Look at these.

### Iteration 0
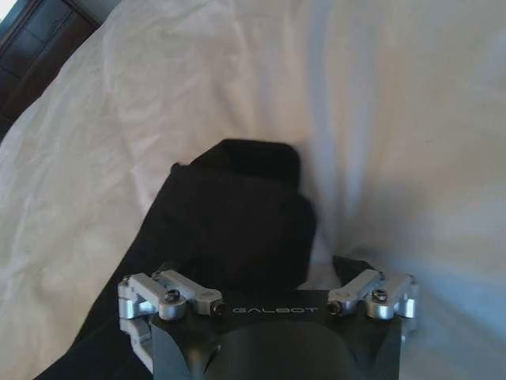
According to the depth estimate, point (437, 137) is 173 mm from the camera.
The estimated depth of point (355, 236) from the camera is 182 mm.
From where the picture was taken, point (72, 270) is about 372 mm away.
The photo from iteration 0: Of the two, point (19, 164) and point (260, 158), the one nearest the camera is point (260, 158).

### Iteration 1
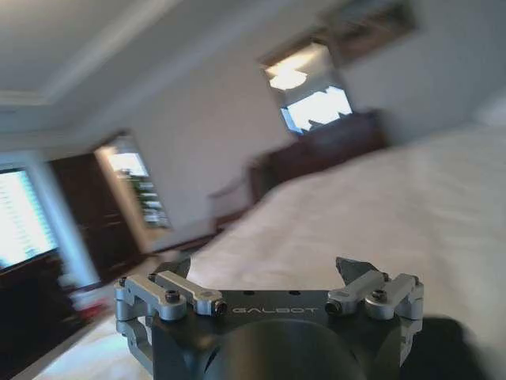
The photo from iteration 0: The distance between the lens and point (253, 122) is 278 mm.
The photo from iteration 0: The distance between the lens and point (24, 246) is 504 mm.
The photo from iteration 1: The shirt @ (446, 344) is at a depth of 247 mm.
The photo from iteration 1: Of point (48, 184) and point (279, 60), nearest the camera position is point (279, 60).
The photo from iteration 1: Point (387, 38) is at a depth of 3045 mm.
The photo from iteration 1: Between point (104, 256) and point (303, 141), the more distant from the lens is point (104, 256).
